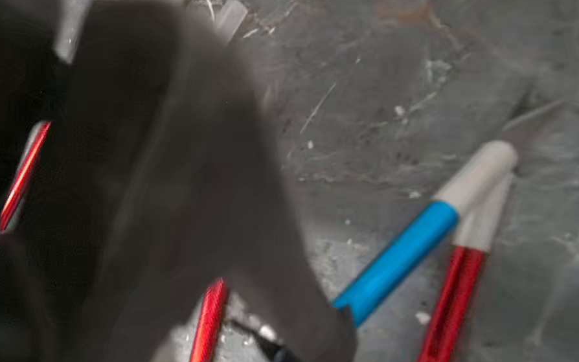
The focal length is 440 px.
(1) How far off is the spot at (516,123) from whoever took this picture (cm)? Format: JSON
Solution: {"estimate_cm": 14}
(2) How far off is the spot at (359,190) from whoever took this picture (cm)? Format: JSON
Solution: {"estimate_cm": 15}
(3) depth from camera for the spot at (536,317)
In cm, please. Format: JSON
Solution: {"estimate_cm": 13}
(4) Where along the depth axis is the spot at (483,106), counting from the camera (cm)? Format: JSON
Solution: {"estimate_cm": 15}
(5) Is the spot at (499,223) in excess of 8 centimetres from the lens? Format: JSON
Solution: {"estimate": true}
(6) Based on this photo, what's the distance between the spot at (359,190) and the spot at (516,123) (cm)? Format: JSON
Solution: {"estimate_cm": 4}
